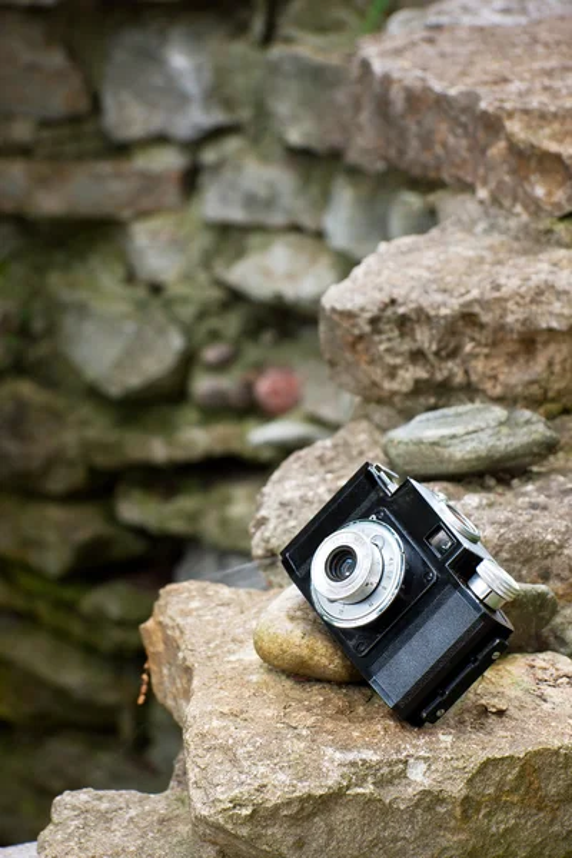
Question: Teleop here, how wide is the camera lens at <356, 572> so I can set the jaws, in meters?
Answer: 0.054 m.

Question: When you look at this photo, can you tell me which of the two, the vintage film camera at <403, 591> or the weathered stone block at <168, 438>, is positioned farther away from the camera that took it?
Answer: The weathered stone block.

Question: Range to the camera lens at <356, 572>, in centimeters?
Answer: 79.2 cm.

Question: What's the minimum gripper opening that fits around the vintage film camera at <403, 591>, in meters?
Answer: 0.113 m.

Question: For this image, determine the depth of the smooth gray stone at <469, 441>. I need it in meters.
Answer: 0.942 m.

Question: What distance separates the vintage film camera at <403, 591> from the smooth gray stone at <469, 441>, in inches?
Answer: 6.6 in.

